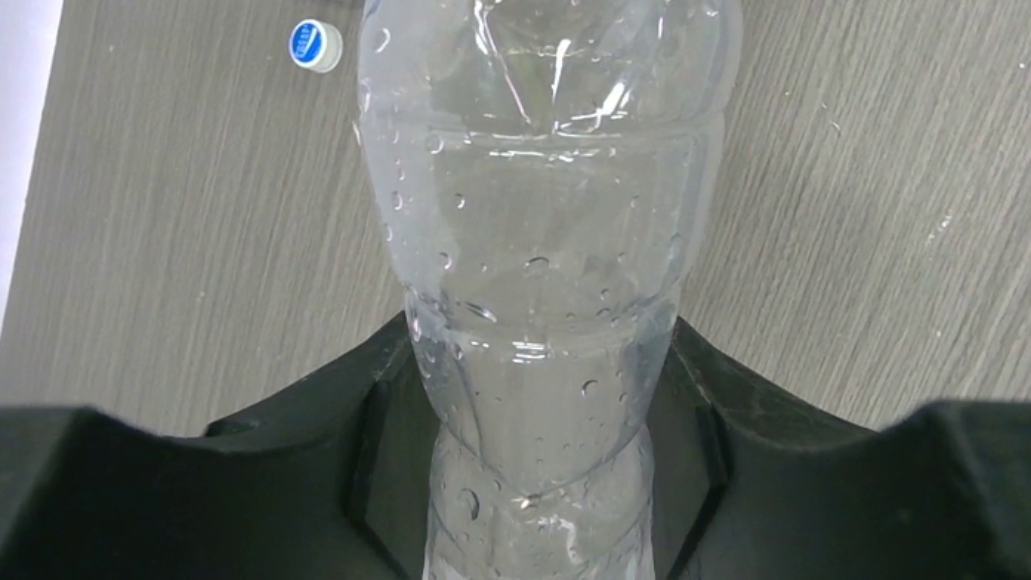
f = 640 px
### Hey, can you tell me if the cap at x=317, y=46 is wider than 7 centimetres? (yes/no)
No.

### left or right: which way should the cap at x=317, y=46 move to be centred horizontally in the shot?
right

